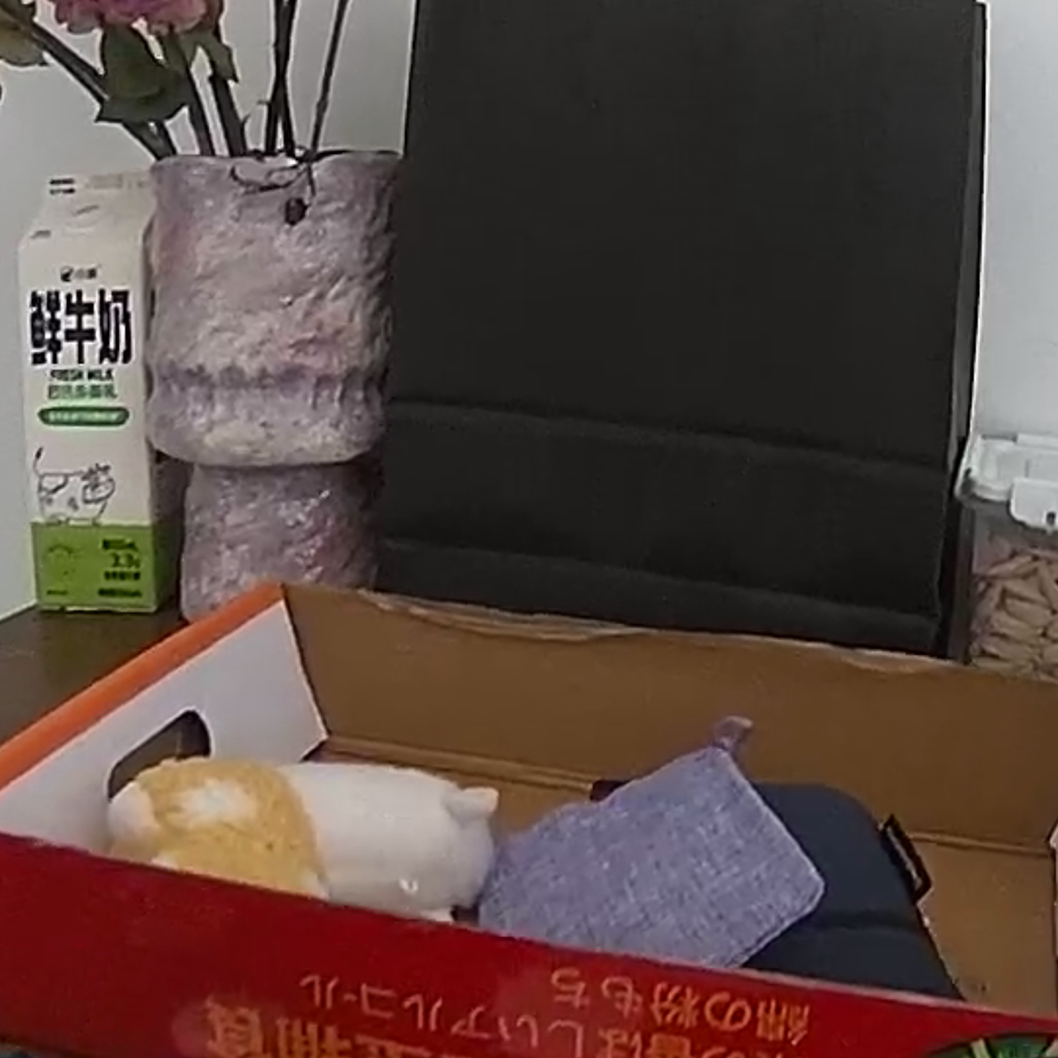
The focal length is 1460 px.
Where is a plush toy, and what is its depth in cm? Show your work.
Pixel: (405, 841)
Edge pixels: (123, 786), (491, 857)
Apparent size = √((491 - 123)² + (857 - 786)²) = 375 px
Real size ≈ 11.6 cm
Depth = focal length · real size / apparent size = 1460 · 11.6 / 375 = 45.2 cm
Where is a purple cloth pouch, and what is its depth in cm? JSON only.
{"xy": [677, 867], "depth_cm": 39.9}
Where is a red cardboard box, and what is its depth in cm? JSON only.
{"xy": [1023, 789], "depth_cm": 51.1}
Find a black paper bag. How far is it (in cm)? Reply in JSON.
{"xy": [687, 206], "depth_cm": 57.2}
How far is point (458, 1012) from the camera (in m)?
0.338
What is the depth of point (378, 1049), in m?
0.350
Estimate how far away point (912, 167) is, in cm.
52.4
